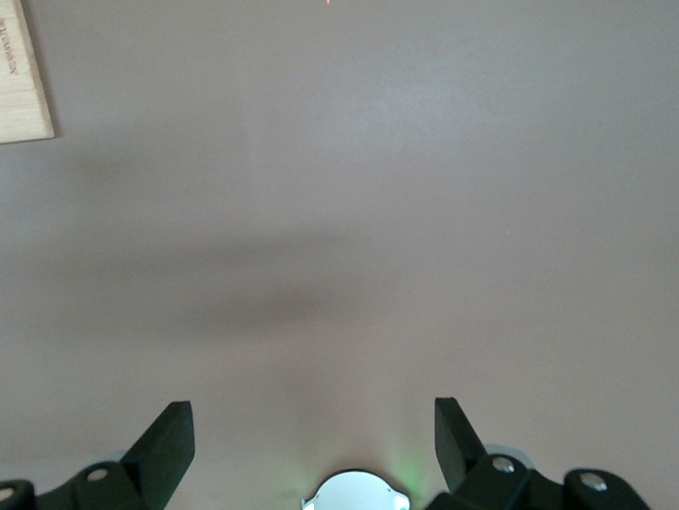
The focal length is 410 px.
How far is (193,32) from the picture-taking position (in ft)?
1.840

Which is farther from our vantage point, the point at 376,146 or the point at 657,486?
the point at 657,486

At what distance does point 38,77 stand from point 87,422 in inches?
21.94

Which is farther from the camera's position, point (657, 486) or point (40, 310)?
point (657, 486)

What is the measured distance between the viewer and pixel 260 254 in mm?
630

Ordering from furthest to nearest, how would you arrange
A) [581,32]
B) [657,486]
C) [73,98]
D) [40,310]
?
[657,486]
[40,310]
[73,98]
[581,32]

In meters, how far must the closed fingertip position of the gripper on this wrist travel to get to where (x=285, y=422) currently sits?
0.583

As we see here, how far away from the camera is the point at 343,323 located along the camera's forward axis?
65.2 cm

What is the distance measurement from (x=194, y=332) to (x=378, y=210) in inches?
13.86

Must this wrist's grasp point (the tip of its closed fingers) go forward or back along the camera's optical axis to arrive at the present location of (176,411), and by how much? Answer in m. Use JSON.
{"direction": "back", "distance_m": 0.027}

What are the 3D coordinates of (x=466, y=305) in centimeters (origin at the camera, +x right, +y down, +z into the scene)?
(19.3, 7.6, 63.9)

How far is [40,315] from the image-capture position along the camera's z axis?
66.1cm

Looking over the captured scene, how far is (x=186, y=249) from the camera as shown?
0.631m

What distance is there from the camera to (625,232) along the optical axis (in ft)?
1.987

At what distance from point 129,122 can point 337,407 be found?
1.793ft

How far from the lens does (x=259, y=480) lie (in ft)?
2.380

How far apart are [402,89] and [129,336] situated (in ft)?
1.875

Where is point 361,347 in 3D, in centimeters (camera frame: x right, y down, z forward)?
(3.1, 14.7, 66.1)

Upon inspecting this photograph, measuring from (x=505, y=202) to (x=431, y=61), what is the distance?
8.90 inches

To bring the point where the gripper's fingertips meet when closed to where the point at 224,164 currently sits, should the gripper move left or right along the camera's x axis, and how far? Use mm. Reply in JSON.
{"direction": "left", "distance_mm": 162}

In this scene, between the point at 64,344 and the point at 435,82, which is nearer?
the point at 435,82

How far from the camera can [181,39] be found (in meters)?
0.563

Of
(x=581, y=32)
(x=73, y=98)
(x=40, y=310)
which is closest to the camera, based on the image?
(x=581, y=32)

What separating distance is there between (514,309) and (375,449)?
0.334 m

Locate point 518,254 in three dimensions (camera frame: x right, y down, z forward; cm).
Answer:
(26.6, -0.3, 61.9)

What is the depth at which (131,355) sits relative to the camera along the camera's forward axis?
0.675 metres

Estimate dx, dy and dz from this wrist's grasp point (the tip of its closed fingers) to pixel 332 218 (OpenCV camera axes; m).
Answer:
(-0.004, -0.117, 0.451)
